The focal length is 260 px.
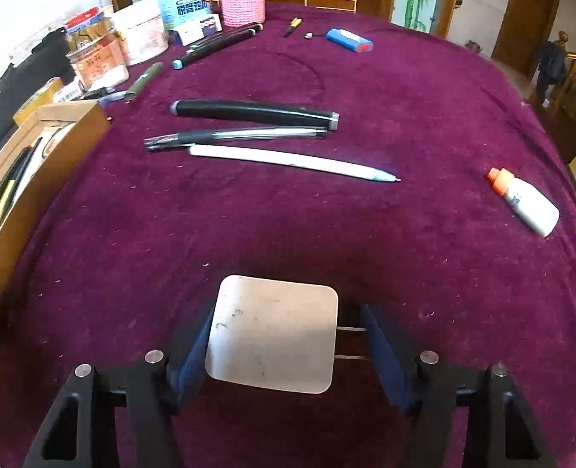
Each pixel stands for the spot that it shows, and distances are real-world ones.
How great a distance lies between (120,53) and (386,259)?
0.447 meters

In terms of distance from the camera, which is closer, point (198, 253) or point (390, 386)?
point (390, 386)

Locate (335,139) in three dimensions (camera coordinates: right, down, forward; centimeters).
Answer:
(3.6, -7.2, 18.6)

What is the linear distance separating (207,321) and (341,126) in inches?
6.84

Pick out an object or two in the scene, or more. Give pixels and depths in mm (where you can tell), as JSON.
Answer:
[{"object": "white glue bottle", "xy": [525, 202]}, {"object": "white pen", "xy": [293, 162], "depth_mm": 169}, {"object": "black marker", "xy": [255, 113], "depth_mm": 190}, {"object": "blue lighter", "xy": [349, 41], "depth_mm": 285}, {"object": "clear pen", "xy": [234, 138]}]

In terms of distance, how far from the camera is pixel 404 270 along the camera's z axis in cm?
13.3

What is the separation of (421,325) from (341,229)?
70mm

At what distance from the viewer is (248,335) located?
95 mm

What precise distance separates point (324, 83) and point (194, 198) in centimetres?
17.9

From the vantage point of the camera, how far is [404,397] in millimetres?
61

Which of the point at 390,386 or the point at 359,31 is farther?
the point at 359,31

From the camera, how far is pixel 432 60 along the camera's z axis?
0.296 meters

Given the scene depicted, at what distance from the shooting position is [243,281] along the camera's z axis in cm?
10.7

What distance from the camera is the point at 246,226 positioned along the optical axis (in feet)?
0.487

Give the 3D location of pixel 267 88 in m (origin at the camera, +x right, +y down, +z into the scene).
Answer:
(-0.020, -0.144, 0.229)

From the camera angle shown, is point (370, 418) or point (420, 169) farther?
point (420, 169)

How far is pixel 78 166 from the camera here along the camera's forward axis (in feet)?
0.604

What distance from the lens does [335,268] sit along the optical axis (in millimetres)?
134
